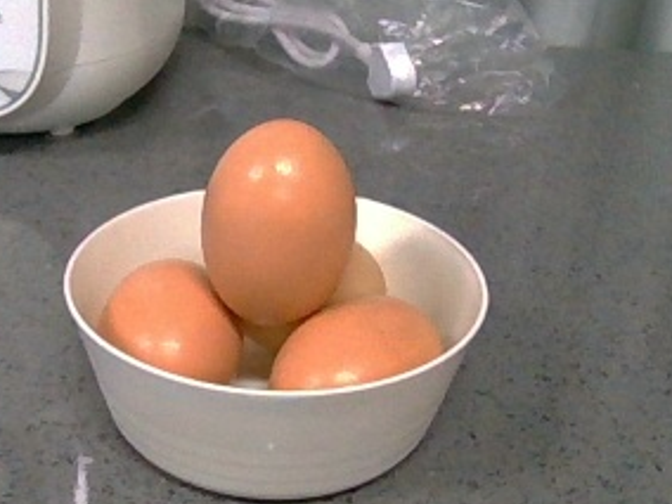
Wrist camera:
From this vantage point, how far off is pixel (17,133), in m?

The camera is 0.477 metres from pixel (17,133).

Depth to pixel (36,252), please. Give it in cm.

Somewhere near 36.6 centimetres.

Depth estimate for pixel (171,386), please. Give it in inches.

About 8.7 inches from the camera.

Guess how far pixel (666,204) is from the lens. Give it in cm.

Pixel (666,204) sits about 44.9 centimetres away.

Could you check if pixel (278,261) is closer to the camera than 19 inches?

Yes

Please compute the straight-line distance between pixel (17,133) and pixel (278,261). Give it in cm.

Roughly 28.0 centimetres.

